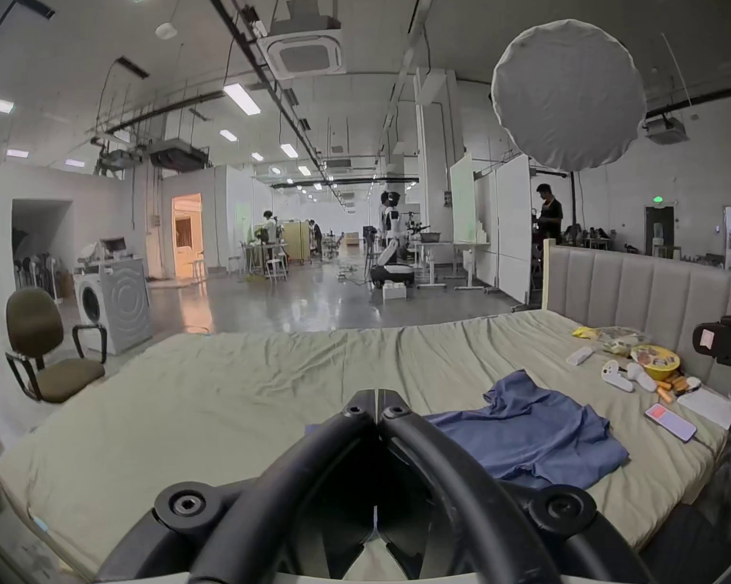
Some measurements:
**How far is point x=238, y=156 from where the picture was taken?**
22.7 ft

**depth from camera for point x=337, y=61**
8.9 ft

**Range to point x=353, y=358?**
3.1 ft

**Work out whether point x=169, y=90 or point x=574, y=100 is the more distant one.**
point x=169, y=90

